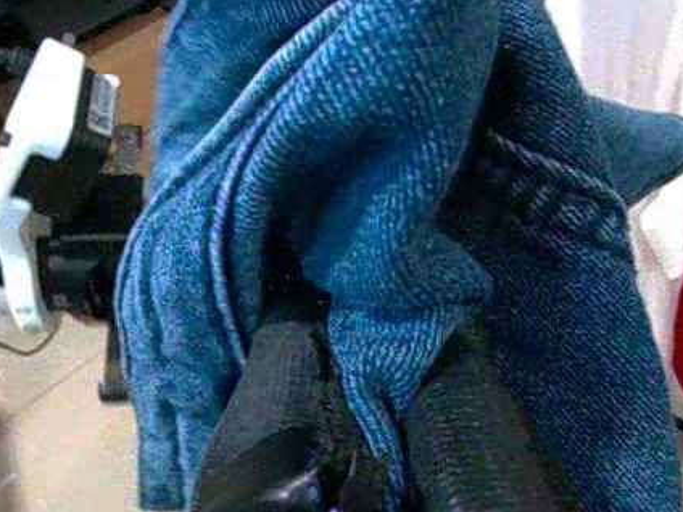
| range to point (227, 55) | 10.0 centimeters. |
| point (548, 185) to point (403, 337) dist | 3.4 centimeters. |
| point (314, 128) camera range | 7.0 centimeters. |
